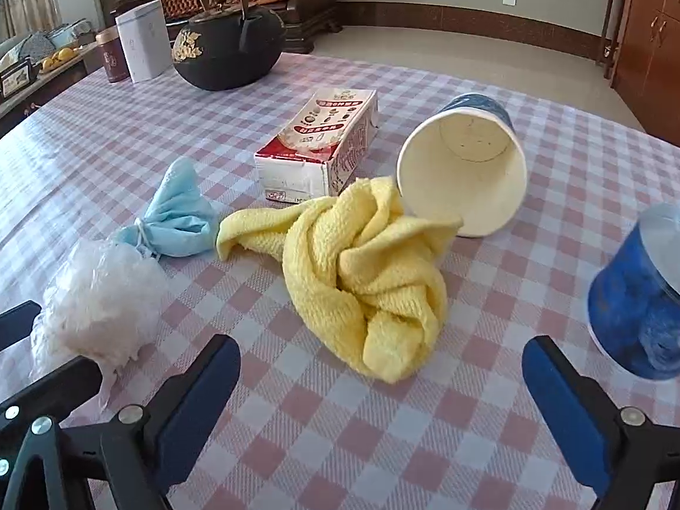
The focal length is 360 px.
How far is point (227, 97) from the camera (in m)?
0.369
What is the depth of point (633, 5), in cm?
123.7
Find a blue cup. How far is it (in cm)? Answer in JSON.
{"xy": [669, 291], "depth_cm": 11.2}
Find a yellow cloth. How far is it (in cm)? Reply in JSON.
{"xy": [364, 280], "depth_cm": 13.9}
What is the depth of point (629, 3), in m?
1.278
